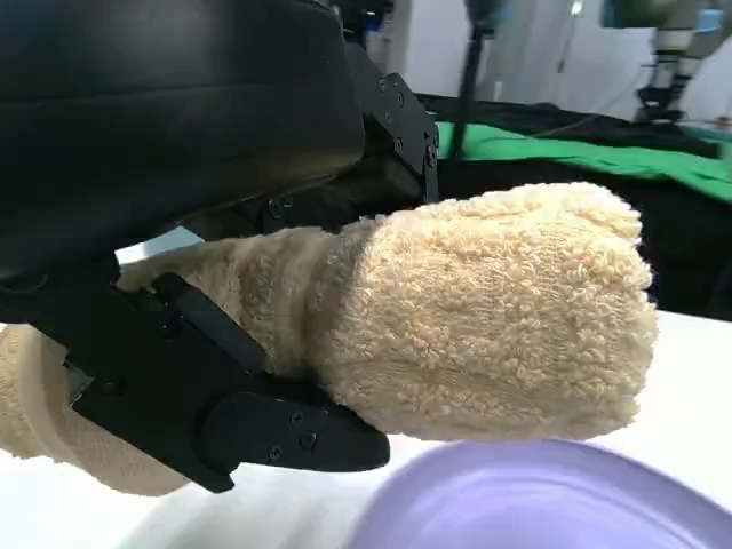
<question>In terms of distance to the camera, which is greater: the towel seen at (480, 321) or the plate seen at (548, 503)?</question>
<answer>The plate</answer>
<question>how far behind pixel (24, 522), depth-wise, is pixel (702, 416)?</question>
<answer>~107 mm</answer>
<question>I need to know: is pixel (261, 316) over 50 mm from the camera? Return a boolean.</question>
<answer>True</answer>
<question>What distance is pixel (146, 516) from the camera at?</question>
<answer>~209 mm</answer>
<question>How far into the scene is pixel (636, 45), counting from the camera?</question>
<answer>~1571 mm</answer>
